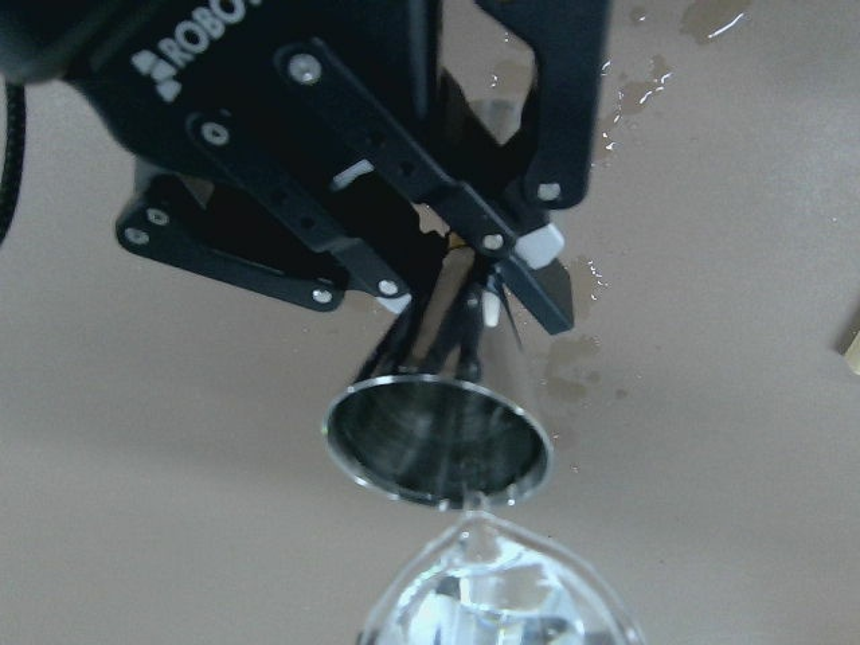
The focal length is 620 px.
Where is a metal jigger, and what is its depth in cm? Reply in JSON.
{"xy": [432, 426], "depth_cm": 14.4}
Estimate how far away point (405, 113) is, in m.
0.12
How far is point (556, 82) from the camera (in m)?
0.11
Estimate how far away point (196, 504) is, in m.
0.52
